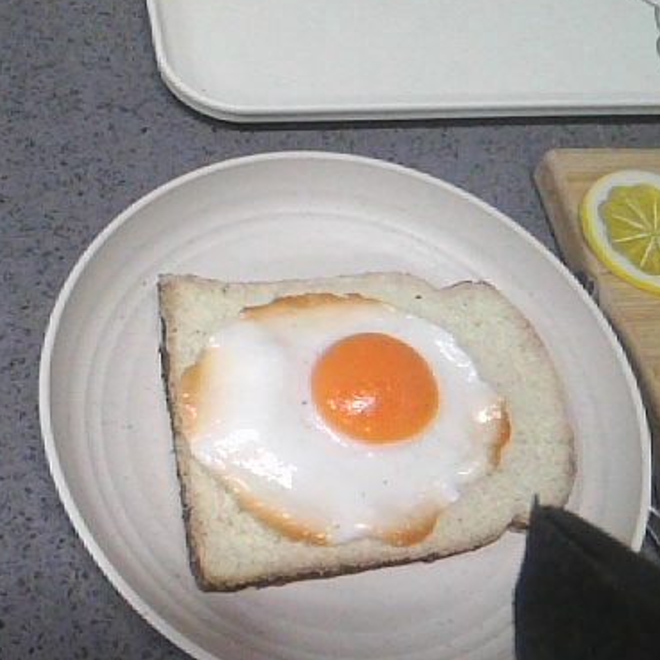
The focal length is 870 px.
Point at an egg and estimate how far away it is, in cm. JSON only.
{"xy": [344, 417], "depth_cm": 27.8}
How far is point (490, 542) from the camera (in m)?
0.28
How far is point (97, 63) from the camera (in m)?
0.38
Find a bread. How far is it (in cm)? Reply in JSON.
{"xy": [236, 551], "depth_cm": 26.1}
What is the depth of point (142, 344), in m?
0.31
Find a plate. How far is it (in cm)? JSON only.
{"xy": [405, 641], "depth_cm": 26.8}
